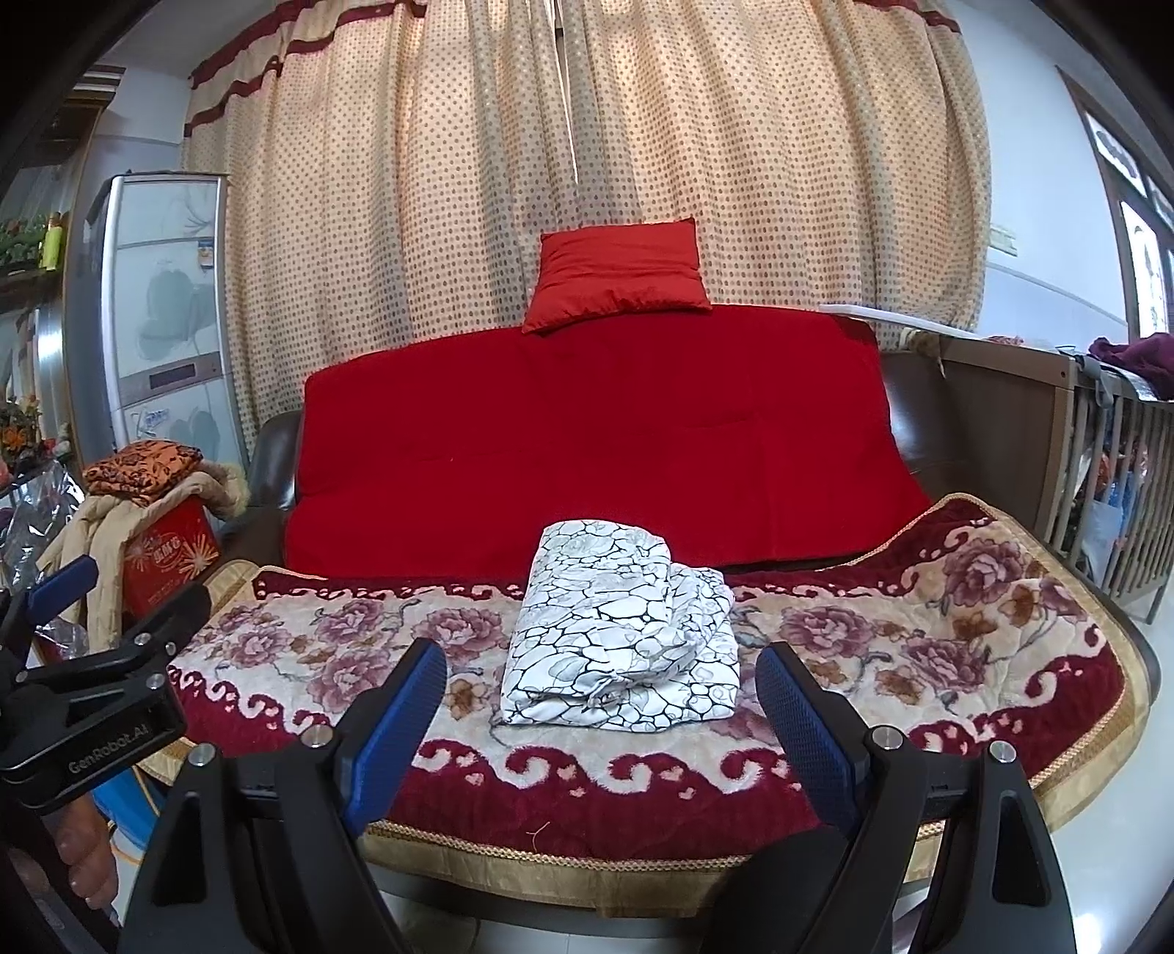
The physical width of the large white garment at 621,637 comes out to 25 centimeters.
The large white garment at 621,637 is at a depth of 41 centimeters.
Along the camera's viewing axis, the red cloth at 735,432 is 80 centimeters out.
